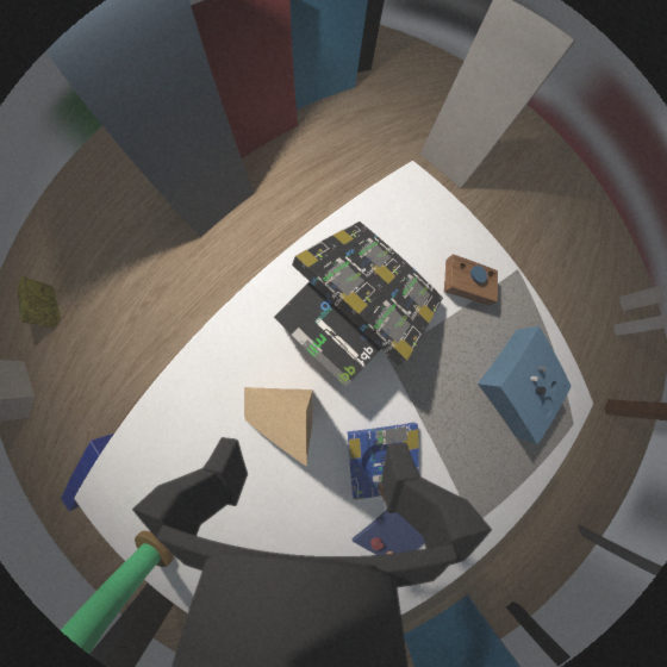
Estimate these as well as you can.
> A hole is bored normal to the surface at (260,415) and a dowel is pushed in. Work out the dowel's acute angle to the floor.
~33 degrees
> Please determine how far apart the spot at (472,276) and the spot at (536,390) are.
~21 centimetres
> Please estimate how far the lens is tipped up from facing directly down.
~7 degrees
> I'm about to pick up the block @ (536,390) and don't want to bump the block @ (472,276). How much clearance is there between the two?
~7 centimetres
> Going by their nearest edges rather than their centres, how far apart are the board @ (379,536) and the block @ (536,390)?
~23 centimetres
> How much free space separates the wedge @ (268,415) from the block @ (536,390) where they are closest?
~26 centimetres
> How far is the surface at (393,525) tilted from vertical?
~90 degrees
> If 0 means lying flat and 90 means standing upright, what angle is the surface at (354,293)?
~28 degrees
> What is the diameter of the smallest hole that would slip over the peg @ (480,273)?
~3 centimetres
